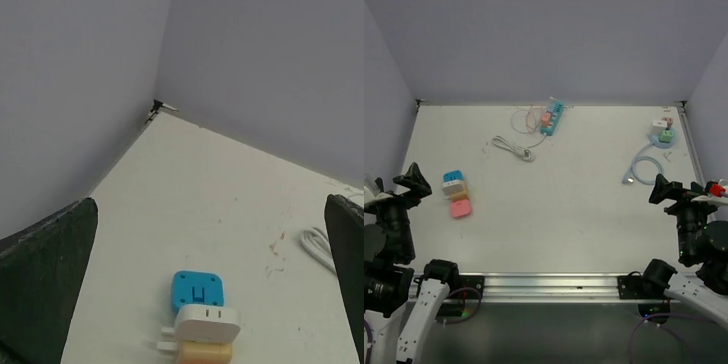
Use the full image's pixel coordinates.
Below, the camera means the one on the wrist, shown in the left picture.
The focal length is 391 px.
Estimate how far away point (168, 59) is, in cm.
80.0
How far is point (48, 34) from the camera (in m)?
0.412
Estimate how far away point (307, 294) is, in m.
0.569
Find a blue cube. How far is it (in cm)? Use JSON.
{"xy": [195, 292], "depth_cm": 48.0}
